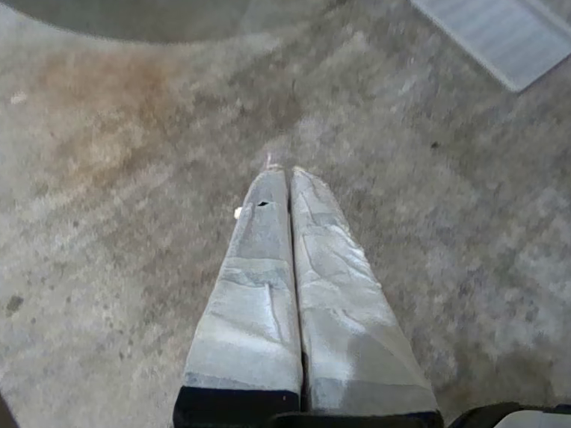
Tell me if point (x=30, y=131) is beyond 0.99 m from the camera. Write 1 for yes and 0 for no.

0

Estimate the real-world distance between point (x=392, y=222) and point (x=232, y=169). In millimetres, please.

258 mm

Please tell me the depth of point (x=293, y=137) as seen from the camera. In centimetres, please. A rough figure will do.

78 cm

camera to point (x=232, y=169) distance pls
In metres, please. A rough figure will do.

0.75 m

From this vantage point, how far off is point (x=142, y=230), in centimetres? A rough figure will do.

70 cm

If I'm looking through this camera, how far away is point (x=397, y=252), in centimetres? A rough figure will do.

73 cm

